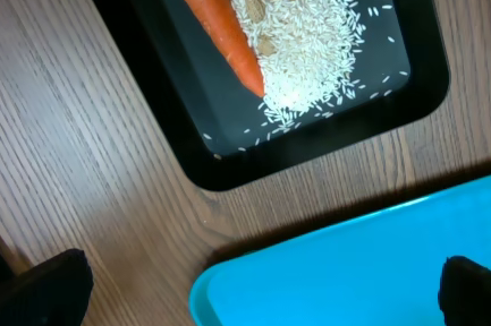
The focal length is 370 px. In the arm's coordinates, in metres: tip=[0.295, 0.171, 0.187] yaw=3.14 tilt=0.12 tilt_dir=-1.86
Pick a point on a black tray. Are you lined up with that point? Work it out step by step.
Black tray: at (210, 166)
Spot straight below the gripper: (257, 98)
Offset right in the image ≈ -0.036 m
Offset up in the image ≈ -0.052 m
Image right, in the arm's axes = (cos(yaw), sin(yaw)) = (cos(3.14), sin(3.14)) = (-1.000, 0.002)
Image up, in the arm's axes = (-sin(yaw), cos(yaw)) = (-0.002, -1.000)
Move = offset right × image right + offset up × image up = -0.036 × (-1.000, 0.002) + (-0.052) × (-0.002, -1.000) = (0.036, 0.052) m
Target = tip + move = (0.295, 0.171) + (0.036, 0.052) = (0.331, 0.223) m
Length of the move = √(0.036² + 0.052²) = 0.063 m
Lined up (within 0.02 m)? 0.063 ≥ 0.02, so no
